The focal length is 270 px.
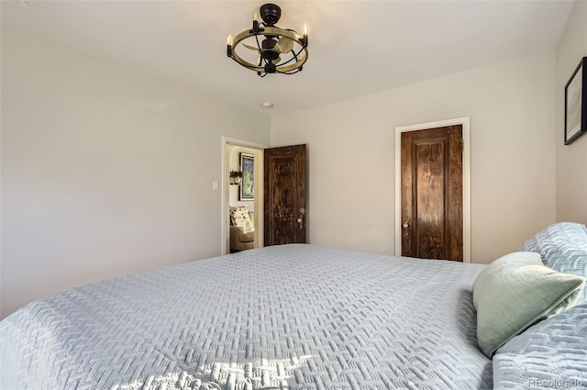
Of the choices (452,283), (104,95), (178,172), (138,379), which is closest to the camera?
(138,379)

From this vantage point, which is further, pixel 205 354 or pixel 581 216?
pixel 581 216

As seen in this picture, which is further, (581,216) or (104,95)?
(104,95)

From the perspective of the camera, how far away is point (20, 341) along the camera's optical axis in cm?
98

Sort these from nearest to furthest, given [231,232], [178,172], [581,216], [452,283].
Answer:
[452,283]
[581,216]
[178,172]
[231,232]

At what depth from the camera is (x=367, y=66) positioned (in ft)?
8.96

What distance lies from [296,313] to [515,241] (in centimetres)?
266

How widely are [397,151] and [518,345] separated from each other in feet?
9.23

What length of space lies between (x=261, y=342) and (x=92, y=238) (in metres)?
2.45

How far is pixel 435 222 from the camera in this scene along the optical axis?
2971mm

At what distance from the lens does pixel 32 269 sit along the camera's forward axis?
7.14 ft

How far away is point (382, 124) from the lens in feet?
11.1

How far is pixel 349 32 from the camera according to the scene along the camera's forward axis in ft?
7.03

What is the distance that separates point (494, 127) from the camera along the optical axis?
2.70 m

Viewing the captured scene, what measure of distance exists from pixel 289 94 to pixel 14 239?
3.05 m

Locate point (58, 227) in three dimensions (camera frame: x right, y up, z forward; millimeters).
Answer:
(-2029, -277, 2311)

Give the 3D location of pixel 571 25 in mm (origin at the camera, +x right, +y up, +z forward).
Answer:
(2028, 1236, 1952)

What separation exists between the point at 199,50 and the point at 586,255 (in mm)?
2804

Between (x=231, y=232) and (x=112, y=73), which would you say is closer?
(x=112, y=73)

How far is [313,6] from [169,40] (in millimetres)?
1266

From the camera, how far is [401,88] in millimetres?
3254

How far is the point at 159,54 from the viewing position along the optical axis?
8.21 ft

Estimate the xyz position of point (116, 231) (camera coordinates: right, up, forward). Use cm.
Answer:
(-176, -36, 265)
